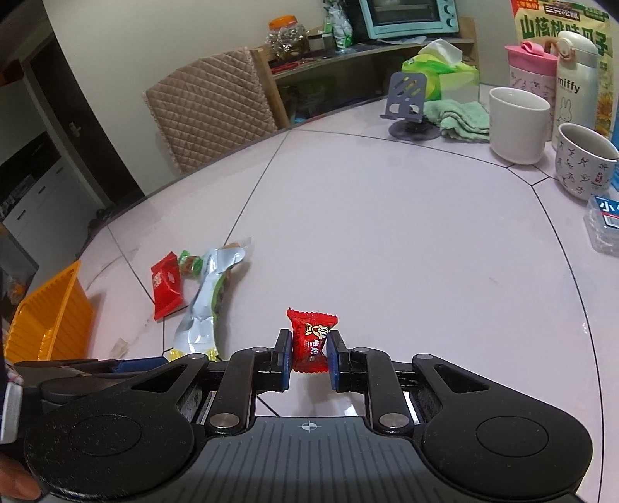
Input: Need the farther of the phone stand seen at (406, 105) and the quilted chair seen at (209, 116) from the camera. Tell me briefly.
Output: the quilted chair
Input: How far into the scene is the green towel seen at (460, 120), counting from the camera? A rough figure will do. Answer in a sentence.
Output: It's roughly 33 cm from the lens.
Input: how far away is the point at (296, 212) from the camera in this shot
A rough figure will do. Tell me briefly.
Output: About 34 cm from the camera.
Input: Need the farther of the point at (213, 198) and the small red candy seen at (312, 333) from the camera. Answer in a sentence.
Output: The more distant is the point at (213, 198).
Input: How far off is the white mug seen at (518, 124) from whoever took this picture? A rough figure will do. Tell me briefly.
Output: About 24 cm from the camera.
